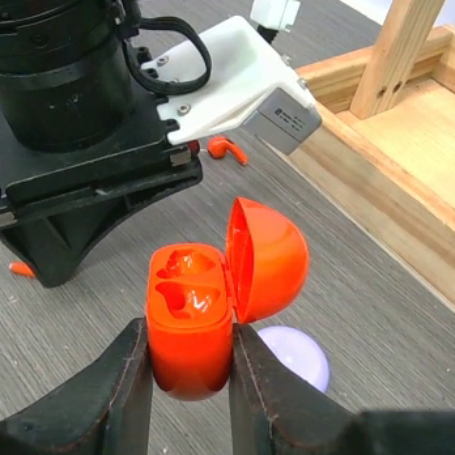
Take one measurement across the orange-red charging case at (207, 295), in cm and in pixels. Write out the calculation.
Physical size ≈ 4.6 cm
Endpoints: (152, 364), (276, 212)
Size in pixels = √((276 − 152)² + (364 − 212)²) = 196 px
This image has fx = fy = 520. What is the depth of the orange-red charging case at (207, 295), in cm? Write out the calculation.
Depth = focal length × physical size ÷ size in pixels = 520 × 4.6 ÷ 196 = 12.2 cm
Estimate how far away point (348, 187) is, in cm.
36.0
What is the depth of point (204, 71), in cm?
22.6
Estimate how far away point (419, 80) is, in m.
0.49
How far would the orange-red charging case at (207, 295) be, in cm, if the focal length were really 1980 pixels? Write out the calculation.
Depth = focal length × physical size ÷ size in pixels = 1980 × 4.6 ÷ 196 = 46.5 cm
